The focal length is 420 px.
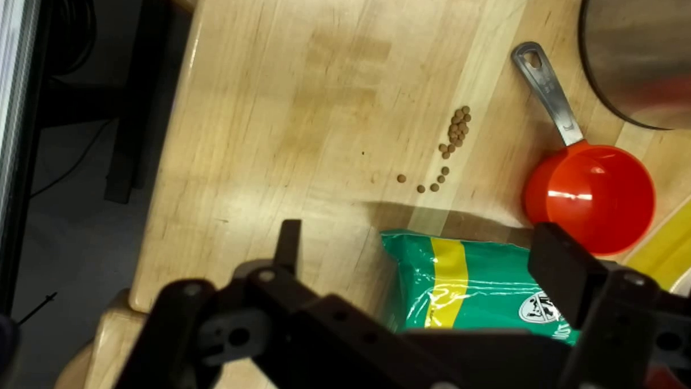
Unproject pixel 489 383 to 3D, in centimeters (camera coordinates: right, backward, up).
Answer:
(2.8, -8.2, -3.7)

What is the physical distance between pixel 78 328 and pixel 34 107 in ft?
3.54

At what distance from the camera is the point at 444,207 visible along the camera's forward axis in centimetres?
31.2

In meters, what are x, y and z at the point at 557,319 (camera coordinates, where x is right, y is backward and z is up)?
(0.145, -0.288, -0.085)

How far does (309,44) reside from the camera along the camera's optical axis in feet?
0.91

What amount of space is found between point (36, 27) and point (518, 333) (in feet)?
1.70

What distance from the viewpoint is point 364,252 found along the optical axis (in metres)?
0.31

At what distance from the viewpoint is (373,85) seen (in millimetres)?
287

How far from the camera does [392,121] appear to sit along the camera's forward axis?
0.963 feet

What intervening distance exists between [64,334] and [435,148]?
55.54 inches

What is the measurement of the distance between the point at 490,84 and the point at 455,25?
0.05 metres

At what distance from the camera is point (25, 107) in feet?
1.42

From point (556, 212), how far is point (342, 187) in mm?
156

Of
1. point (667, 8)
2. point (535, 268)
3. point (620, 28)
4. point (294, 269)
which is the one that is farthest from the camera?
point (620, 28)

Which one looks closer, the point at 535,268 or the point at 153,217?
the point at 535,268

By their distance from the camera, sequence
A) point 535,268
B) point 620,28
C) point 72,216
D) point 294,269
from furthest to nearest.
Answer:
point 72,216, point 620,28, point 535,268, point 294,269

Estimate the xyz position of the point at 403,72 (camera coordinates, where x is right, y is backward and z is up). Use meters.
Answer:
(0.039, -0.287, 0.084)

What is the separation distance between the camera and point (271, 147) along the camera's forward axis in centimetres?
28.8

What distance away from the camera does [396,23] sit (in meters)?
0.28

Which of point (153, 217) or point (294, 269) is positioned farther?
point (153, 217)

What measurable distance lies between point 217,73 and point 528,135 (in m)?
0.22

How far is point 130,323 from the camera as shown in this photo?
30.3cm
